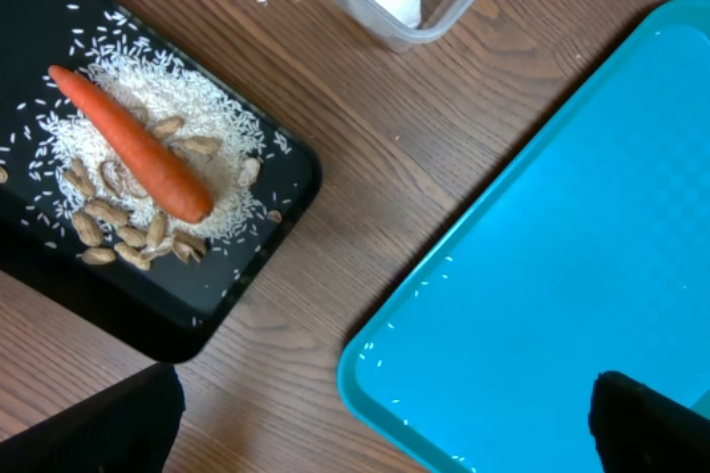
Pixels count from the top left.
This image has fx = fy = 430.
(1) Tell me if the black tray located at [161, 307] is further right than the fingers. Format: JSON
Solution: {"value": false}
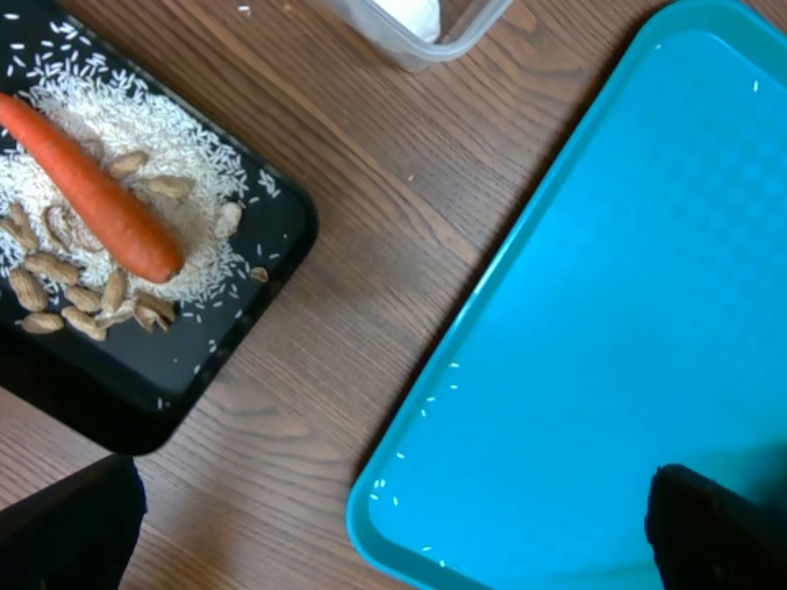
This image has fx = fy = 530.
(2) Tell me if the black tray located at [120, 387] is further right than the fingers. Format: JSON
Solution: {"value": false}
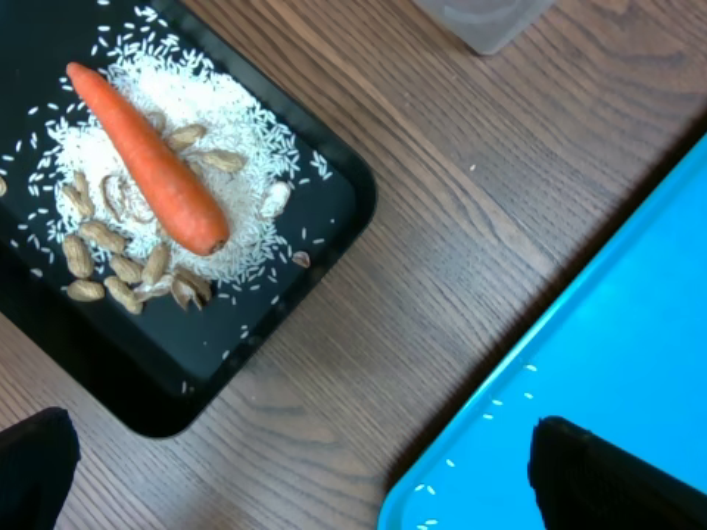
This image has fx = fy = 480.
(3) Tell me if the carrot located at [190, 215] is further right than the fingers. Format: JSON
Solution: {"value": false}
